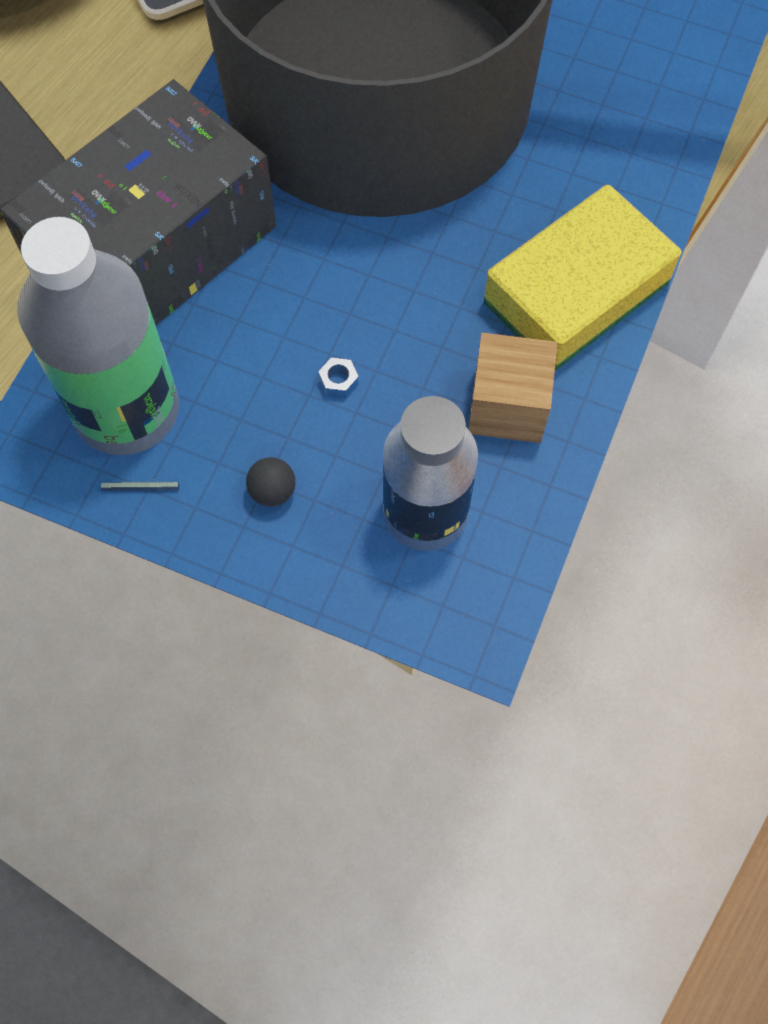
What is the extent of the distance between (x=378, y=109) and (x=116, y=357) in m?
0.20

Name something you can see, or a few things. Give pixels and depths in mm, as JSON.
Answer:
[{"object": "sponge", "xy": [581, 274], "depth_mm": 664}]

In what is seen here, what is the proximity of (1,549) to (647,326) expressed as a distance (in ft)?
3.50

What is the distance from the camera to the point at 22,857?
1.38m

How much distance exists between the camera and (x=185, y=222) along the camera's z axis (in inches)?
25.21

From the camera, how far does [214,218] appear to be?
0.66m

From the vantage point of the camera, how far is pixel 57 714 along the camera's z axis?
1445 mm

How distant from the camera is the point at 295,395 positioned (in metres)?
0.67

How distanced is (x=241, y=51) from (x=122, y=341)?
7.24 inches

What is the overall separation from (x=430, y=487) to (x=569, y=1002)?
0.96 m

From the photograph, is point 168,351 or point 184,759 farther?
point 184,759

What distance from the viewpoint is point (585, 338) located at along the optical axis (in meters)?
0.67

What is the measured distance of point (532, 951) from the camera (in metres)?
1.34

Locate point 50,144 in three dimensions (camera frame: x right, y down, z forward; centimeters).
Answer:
(-20.5, -22.6, 73.1)

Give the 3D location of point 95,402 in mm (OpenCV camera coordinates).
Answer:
(-145, -55, 600)

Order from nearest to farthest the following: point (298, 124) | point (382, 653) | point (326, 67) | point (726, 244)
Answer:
point (382, 653)
point (298, 124)
point (326, 67)
point (726, 244)

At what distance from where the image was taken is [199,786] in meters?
1.41

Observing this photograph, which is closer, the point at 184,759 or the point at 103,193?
the point at 103,193
